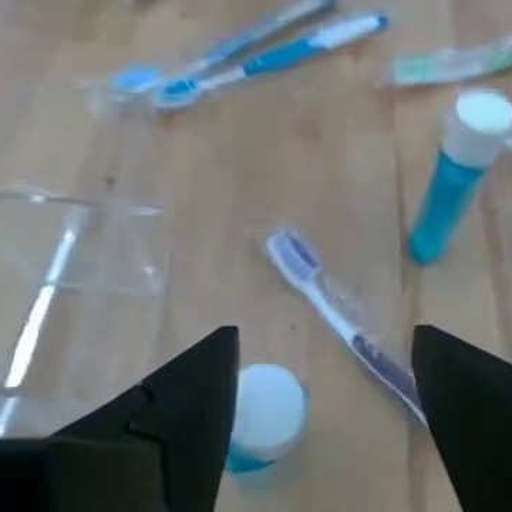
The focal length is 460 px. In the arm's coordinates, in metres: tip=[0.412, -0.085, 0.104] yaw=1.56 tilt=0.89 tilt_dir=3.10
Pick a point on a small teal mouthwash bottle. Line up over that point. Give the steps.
Small teal mouthwash bottle: at (481, 123)
Where the gripper would land: (294, 431)
Offset right in the picture ≈ 0.064 m
Offset up in the picture ≈ 0.092 m
Picture right, in the arm's axes = (cos(yaw), sin(yaw)) = (cos(1.56), sin(1.56)) = (0.011, 1.000)
Picture up, in the arm's axes = (-sin(yaw), cos(yaw)) = (-1.000, 0.011)
Move = offset right × picture right + offset up × picture up = 0.064 × (0.011, 1.000) + 0.092 × (-1.000, 0.011) = (-0.091, 0.065) m
New position = tip + move = (0.412, -0.085) + (-0.091, 0.065) = (0.321, -0.020) m
Distance to move = √((-0.091)² + 0.065²) = 0.112 m
Lined up before moving (within 0.02 m)? 0.112 ≥ 0.02, so no
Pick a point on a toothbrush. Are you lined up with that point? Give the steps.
Toothbrush: at (292, 253)
Where the gripper would land: (294, 431)
Offset right in the picture ≈ -0.002 m
Offset up in the picture ≈ 0.081 m
Picture right, in the arm's axes = (cos(yaw), sin(yaw)) = (cos(1.56), sin(1.56)) = (0.011, 1.000)
Picture up, in the arm's axes = (-sin(yaw), cos(yaw)) = (-1.000, 0.011)
Move = offset right × picture right + offset up × picture up = -0.002 × (0.011, 1.000) + 0.081 × (-1.000, 0.011) = (-0.081, -0.001) m
New position = tip + move = (0.412, -0.085) + (-0.081, -0.001) = (0.331, -0.086) m
Distance to move = √((-0.081)² + (-0.001)²) = 0.081 m
Lined up (within 0.02 m)? 0.081 ≥ 0.02, so no
